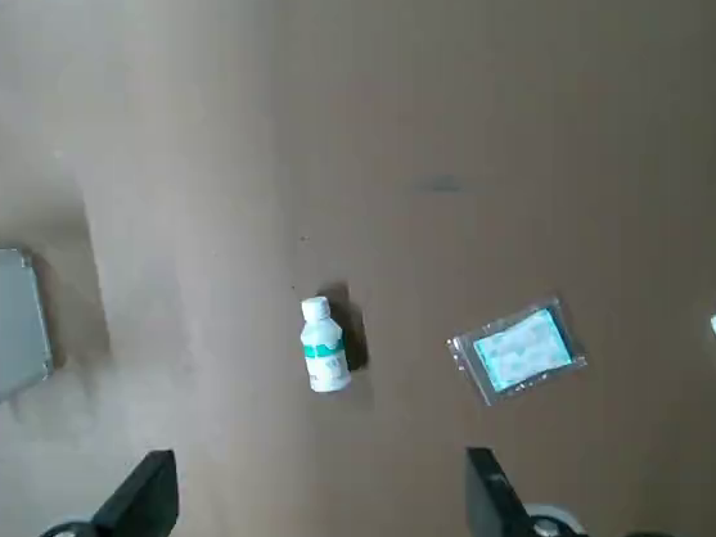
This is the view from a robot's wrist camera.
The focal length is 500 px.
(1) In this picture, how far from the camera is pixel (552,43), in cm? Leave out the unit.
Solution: 50.2
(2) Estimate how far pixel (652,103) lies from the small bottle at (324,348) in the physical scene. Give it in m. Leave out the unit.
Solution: 0.417
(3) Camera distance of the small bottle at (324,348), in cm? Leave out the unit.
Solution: 52.8
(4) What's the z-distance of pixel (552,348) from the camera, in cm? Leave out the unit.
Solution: 55.2
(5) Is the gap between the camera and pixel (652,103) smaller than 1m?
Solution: Yes.
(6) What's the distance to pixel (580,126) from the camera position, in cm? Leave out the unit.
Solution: 51.3
